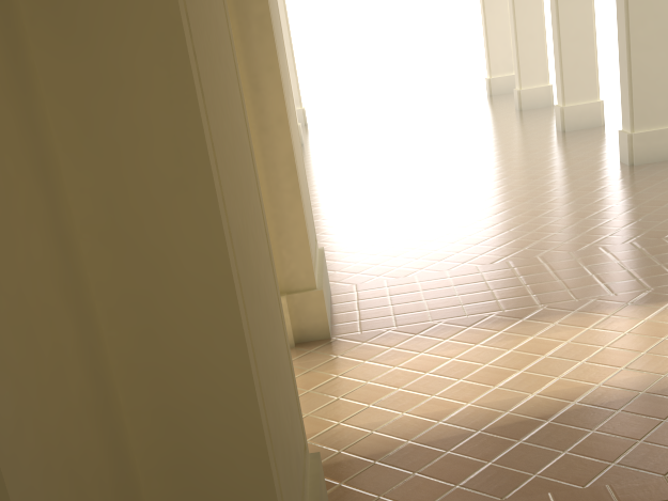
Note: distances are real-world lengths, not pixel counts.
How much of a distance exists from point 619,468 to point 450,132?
14.1 m

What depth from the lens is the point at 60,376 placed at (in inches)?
100

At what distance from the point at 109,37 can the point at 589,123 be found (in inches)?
572

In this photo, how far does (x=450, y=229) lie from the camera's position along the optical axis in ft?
35.4

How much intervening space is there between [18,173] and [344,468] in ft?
11.0

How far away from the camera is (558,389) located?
6.01 m

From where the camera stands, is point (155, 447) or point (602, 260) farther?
point (602, 260)

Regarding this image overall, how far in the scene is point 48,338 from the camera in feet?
8.23

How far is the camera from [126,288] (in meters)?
2.99

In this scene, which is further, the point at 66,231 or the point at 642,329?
the point at 642,329

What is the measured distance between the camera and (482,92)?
82.1 feet

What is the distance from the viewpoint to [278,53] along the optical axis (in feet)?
24.2

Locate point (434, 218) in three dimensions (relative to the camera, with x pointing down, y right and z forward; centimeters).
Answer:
(-38, 122, 1145)

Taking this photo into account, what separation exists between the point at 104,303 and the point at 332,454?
2.90 metres

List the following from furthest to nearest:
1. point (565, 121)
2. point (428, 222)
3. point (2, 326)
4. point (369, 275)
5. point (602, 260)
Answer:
point (565, 121) → point (428, 222) → point (369, 275) → point (602, 260) → point (2, 326)

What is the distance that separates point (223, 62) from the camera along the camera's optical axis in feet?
12.1

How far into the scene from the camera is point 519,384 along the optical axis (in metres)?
6.19

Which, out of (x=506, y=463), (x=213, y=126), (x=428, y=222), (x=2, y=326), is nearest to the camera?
(x=2, y=326)

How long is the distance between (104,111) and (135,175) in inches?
8.1

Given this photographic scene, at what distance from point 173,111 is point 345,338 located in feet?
16.3

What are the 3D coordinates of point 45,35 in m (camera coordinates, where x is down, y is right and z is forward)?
(-0.62, -0.84, 2.81)

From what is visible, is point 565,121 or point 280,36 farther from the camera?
point 565,121

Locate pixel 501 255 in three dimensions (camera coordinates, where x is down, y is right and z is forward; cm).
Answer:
(6, 167, 934)
